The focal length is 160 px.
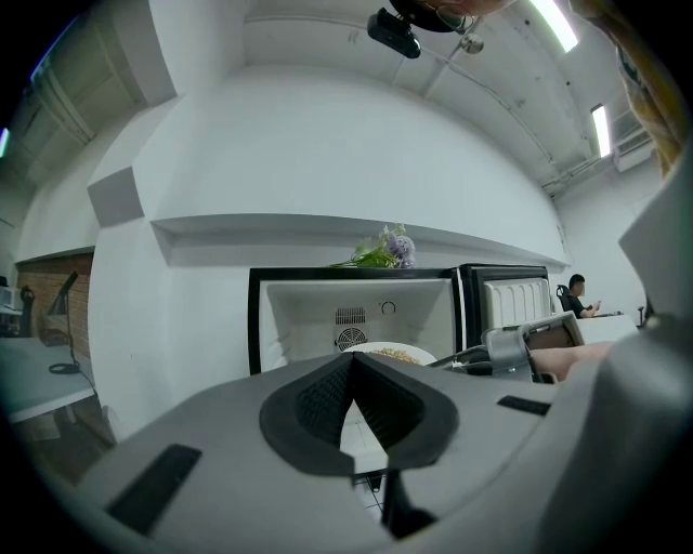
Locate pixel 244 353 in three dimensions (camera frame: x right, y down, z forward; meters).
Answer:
(-0.389, 0.292, 0.514)

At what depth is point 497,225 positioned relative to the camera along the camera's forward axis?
80.5 centimetres

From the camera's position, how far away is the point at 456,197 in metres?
0.71

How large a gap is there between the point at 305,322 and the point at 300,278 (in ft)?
0.73

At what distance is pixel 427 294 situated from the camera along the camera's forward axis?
36.4 centimetres

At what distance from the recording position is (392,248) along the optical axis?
33.4 centimetres

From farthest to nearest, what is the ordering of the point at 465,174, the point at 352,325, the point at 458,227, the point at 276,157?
the point at 465,174, the point at 458,227, the point at 276,157, the point at 352,325

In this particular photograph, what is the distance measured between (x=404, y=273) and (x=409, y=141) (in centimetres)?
86.3

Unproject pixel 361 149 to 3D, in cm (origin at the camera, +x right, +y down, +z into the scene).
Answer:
(5.4, -55.0, 61.0)

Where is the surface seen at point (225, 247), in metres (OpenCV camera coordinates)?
(-0.499, -0.114, 0.568)

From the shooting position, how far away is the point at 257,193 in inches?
18.98

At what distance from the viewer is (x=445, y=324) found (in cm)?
31.4

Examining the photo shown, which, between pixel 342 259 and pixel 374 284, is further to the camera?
pixel 342 259

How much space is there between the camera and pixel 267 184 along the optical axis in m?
0.49

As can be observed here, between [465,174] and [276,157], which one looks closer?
[276,157]

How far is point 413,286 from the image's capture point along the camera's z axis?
315 mm

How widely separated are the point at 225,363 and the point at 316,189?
28.66 inches

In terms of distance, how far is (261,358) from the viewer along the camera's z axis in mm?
234

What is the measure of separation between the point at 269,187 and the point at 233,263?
12.68 inches

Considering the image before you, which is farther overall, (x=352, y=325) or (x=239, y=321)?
(x=239, y=321)

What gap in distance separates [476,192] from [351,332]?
1.09m

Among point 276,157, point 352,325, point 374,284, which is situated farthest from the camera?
point 276,157

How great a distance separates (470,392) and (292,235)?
2.274 feet
